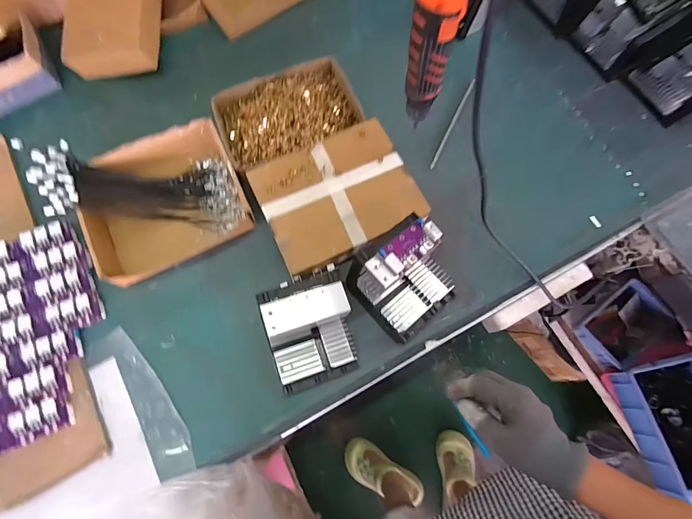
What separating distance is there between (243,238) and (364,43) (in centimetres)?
41.1

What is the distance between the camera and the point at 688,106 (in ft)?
1.806

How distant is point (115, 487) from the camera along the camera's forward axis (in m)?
0.456

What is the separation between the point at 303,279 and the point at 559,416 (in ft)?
3.619

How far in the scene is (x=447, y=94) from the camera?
2.048 ft

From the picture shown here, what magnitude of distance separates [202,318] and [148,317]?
76 millimetres

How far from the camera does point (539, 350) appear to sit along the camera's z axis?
109.1 cm

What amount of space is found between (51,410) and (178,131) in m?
0.414

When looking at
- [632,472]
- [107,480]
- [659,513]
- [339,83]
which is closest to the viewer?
[659,513]

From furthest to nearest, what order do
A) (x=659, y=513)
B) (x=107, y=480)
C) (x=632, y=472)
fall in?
(x=632, y=472) > (x=107, y=480) > (x=659, y=513)

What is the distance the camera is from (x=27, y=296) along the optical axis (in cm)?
50.9

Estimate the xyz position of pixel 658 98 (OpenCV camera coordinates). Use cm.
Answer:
(49.4, -25.5, 57.7)

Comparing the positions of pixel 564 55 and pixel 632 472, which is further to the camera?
pixel 632 472

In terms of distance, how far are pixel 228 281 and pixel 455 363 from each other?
0.920m

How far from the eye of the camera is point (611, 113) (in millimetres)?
602

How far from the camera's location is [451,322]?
0.518 meters

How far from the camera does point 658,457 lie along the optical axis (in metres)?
0.766

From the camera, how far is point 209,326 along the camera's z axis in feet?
1.690

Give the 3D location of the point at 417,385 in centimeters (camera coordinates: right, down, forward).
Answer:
(23.6, 41.9, 121.3)

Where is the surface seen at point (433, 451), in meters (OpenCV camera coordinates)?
(0.279, 0.610, 1.158)

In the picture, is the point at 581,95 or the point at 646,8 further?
the point at 581,95

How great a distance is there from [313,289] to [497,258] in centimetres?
29.0

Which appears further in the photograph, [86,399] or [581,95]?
[581,95]
